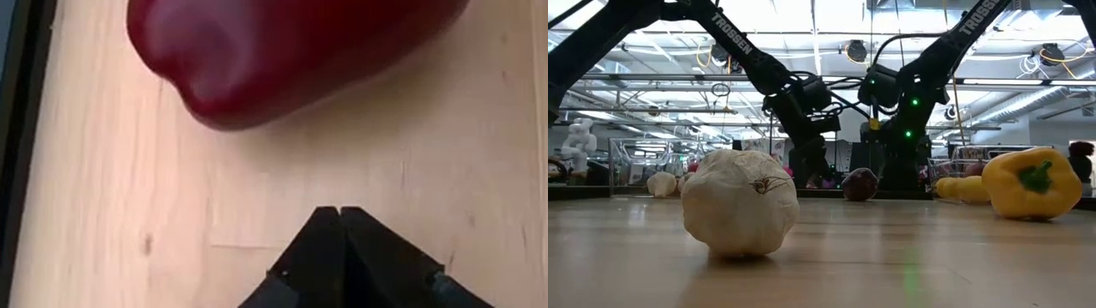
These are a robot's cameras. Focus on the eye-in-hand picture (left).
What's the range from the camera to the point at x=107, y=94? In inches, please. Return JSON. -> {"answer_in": 6.9}
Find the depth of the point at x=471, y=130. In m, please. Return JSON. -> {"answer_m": 0.148}
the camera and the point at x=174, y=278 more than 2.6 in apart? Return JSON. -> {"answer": true}
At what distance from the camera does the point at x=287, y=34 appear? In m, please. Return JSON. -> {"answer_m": 0.114}
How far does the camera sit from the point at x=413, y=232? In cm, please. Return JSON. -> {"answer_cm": 14.6}
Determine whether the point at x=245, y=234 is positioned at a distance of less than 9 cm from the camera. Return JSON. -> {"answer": false}
